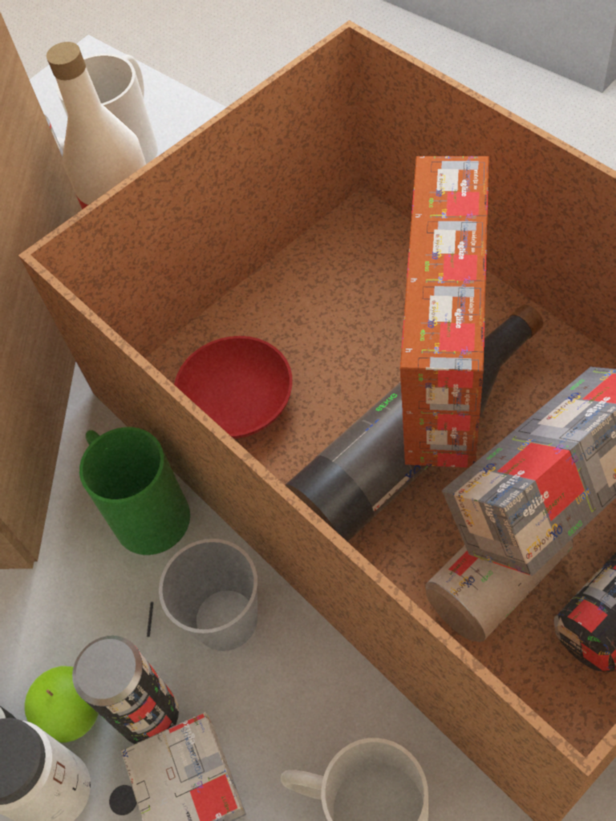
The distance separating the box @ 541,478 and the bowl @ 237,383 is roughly 37.1 centimetres.
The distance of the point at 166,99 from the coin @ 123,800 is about 85.2 centimetres.
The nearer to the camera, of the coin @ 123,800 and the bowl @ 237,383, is the coin.
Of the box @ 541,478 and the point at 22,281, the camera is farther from the point at 22,281.
